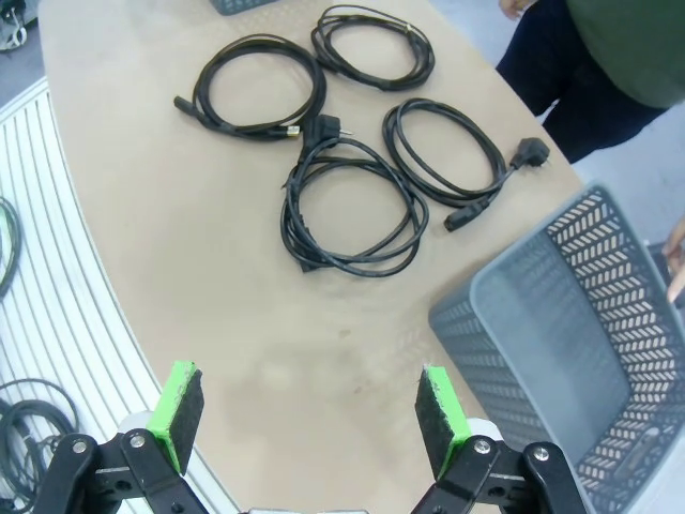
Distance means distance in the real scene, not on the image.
| direct distance the spot at (554, 388)–the spot at (206, 31) | 0.662 m |
| the spot at (554, 388) z-depth | 0.404 m |
| the spot at (232, 365) z-depth | 0.370 m |
| point-to-point distance the spot at (232, 365)–the spot at (115, 222) | 0.210 m |
| direct distance the spot at (170, 420)–the spot at (611, 364) | 0.532 m |
| the spot at (115, 222) distance from lens | 0.388 m |
